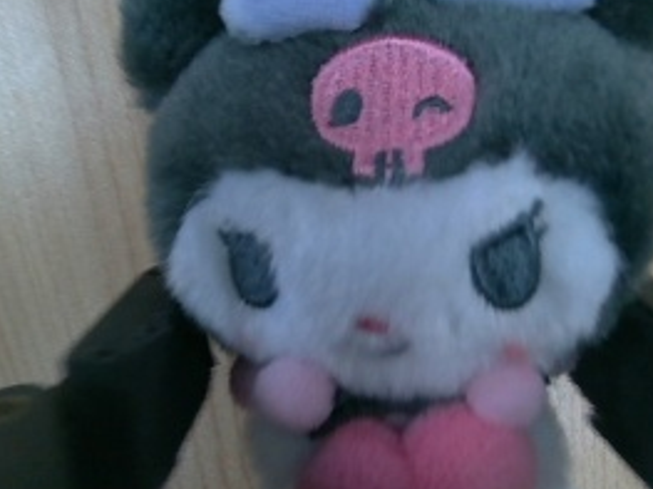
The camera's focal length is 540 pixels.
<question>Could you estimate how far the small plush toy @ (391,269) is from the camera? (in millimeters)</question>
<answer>It's 63 mm away.</answer>
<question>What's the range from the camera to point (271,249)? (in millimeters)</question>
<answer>Somewhere near 65 mm.</answer>
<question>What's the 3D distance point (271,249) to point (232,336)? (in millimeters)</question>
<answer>Around 13 mm.</answer>
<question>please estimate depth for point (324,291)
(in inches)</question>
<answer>2.5 in from the camera.</answer>
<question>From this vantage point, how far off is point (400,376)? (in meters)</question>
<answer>It's about 0.067 m away.</answer>
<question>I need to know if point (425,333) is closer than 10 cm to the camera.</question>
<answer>yes</answer>
